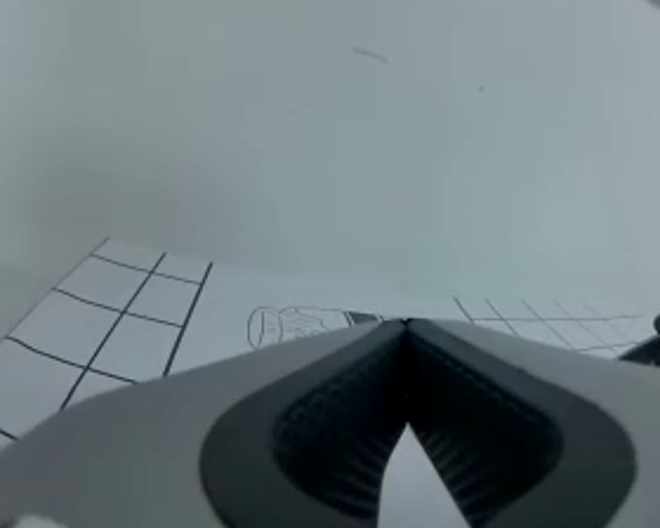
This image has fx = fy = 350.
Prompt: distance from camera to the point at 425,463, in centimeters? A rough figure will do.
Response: 23 centimeters.

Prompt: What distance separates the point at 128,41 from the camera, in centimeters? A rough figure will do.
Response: 38 centimeters.

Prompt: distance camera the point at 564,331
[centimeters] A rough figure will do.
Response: 42 centimeters.

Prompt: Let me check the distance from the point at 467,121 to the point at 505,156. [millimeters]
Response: 81 millimeters.

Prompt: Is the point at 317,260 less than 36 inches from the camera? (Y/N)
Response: Y.

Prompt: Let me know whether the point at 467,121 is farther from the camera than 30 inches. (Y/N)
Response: N.

